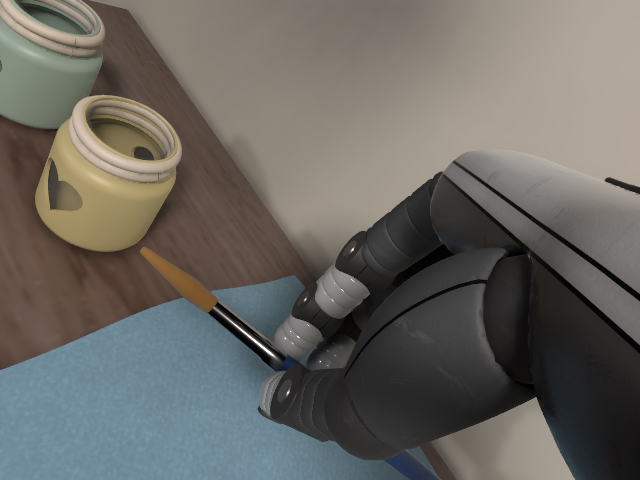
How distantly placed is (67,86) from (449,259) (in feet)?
0.832

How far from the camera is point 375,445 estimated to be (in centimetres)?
10.6

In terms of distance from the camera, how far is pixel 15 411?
186 millimetres

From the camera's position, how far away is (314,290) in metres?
0.170

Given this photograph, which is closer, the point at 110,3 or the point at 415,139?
the point at 415,139

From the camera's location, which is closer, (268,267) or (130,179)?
(130,179)

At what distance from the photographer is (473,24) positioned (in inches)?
10.14

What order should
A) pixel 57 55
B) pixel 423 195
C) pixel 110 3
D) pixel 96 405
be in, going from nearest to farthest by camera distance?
pixel 423 195 → pixel 96 405 → pixel 57 55 → pixel 110 3

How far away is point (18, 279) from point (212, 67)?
22.7 centimetres

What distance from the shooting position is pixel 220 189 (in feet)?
1.130

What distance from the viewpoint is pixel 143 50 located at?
1.323 feet

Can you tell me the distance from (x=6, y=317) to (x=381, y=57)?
9.21 inches

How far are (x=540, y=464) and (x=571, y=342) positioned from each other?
24.5 cm

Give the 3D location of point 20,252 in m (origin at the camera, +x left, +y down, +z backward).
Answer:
(0.138, 0.006, -0.229)

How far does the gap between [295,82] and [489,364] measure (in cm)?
28.6

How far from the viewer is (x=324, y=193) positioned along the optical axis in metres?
0.333

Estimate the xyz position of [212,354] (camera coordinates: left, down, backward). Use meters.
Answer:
(0.055, 0.058, -0.253)

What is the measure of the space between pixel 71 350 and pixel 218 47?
0.254m

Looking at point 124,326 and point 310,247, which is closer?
point 124,326

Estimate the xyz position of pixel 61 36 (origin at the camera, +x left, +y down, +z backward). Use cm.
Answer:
(13.0, -10.2, -24.9)

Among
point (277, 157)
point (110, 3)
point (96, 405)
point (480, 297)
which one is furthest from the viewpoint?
point (110, 3)

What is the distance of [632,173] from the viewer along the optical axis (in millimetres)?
224

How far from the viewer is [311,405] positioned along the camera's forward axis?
0.411 feet
